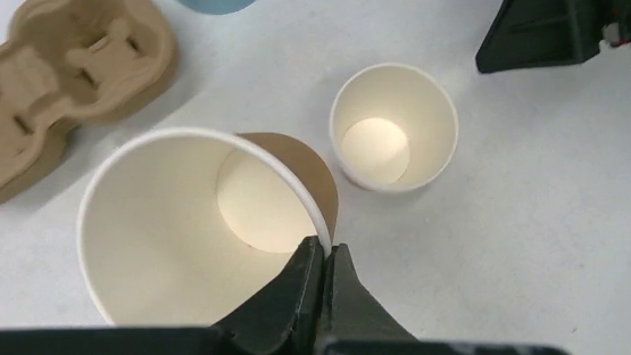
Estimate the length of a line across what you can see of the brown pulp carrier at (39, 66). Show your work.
Actual size ≈ 9.4 cm
Edges: (9, 23), (80, 124)
Size in the image = √((80 − 9)² + (124 − 23)²) = 123 px
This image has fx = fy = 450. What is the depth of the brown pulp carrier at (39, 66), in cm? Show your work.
Depth = focal length × actual size ÷ size in the image = 450 × 9.4 ÷ 123 = 34.4 cm
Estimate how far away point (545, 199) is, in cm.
40.9
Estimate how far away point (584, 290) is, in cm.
40.2
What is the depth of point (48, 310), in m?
0.364
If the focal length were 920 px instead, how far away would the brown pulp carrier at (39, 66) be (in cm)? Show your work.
Depth = focal length × actual size ÷ size in the image = 920 × 9.4 ÷ 123 = 70.3 cm
